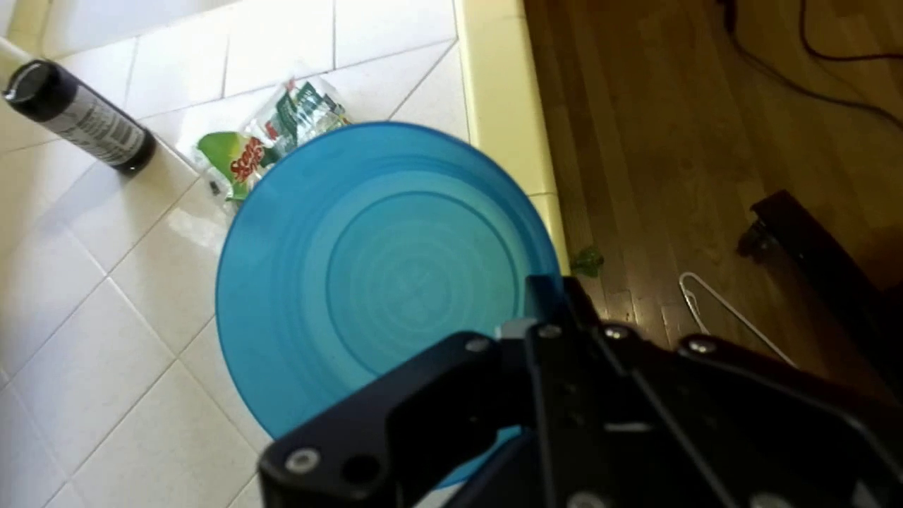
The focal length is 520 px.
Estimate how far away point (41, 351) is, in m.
0.418
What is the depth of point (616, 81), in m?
1.423
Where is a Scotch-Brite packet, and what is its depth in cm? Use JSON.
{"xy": [302, 111], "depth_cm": 41.6}
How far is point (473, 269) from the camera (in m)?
0.177
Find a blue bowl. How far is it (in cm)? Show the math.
Position in the image: (386, 242)
Endpoints: (218, 325), (514, 182)
Span in pixels = √((514 − 218)² + (325 − 182)²) = 329 px
Physical span ≈ 10.7 cm
Distance from the camera = focal length × physical span ÷ span in pixels = 520 × 10.7 ÷ 329 = 16.9 cm
